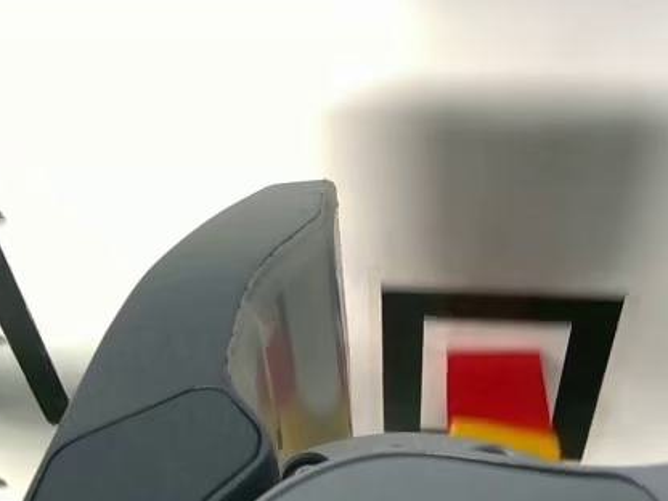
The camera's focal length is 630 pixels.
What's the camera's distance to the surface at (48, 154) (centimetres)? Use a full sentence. From where the picture was taken, the surface at (48, 154) is about 24.9 cm away.
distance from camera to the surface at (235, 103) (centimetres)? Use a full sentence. From where the picture was taken, the surface at (235, 103) is about 22.5 cm away.
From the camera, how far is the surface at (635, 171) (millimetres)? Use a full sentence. The estimated depth of the surface at (635, 171) from the camera is 220 mm.
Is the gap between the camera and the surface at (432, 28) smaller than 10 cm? no
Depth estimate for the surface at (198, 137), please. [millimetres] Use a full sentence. The camera is separated from the surface at (198, 137) by 235 mm.
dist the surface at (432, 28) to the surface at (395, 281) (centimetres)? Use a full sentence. The surface at (432, 28) and the surface at (395, 281) are 10.4 cm apart.
